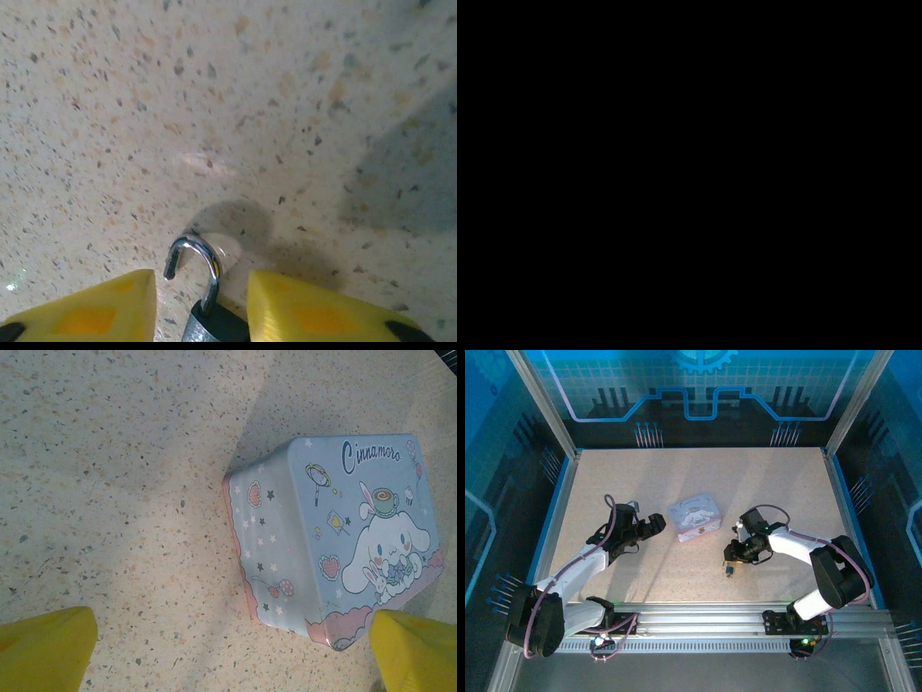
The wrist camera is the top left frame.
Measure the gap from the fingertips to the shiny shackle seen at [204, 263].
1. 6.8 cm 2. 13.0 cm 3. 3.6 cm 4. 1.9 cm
4.
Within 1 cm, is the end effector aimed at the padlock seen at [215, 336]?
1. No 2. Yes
1.
